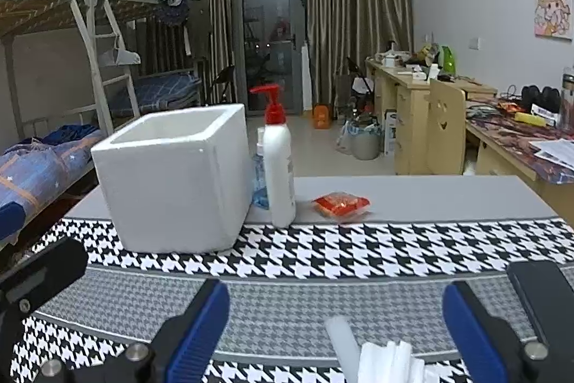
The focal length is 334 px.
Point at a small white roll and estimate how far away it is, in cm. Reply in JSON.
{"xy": [341, 340], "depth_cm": 28.8}
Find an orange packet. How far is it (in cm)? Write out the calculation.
Position in the image: (341, 203)
Edge pixels: (314, 200), (366, 211)
Size in pixels = √((366 − 314)² + (211 − 200)²) = 53 px
True size ≈ 8.3 cm
Depth = focal length × true size / size in pixels = 334 × 8.3 / 53 = 52.3 cm
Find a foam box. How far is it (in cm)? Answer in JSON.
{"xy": [177, 178], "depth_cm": 36.0}
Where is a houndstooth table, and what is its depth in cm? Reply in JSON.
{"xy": [388, 249], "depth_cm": 43.2}
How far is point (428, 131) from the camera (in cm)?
144.5
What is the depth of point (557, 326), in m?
0.272
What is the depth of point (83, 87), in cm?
246.3
